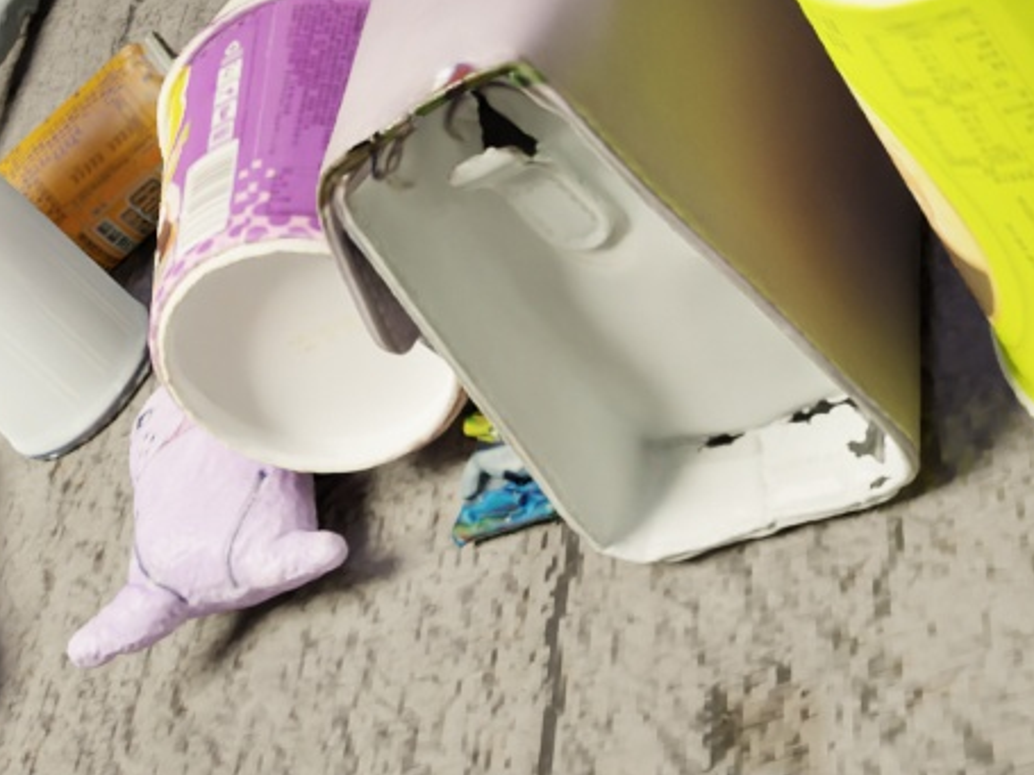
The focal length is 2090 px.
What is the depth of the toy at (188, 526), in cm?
58.9
